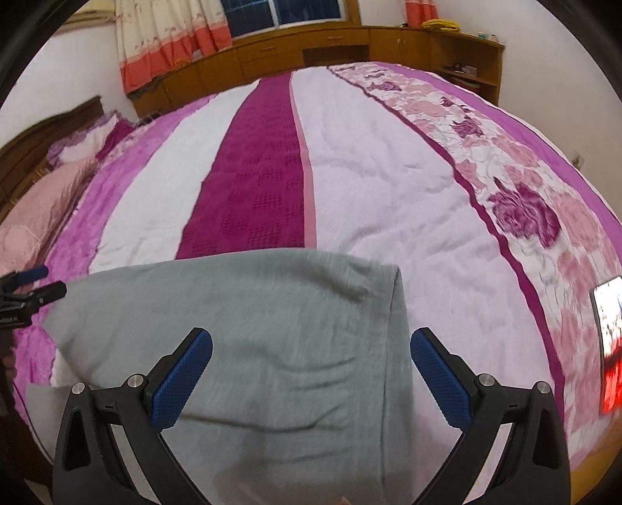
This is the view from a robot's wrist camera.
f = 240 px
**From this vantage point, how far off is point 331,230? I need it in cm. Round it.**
25 cm.

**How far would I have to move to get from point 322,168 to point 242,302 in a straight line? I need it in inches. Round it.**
8 in.

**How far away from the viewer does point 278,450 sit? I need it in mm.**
134 mm.

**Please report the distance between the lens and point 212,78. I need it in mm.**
1515 mm.

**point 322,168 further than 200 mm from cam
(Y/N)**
Y.

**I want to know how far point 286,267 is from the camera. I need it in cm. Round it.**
22 cm.

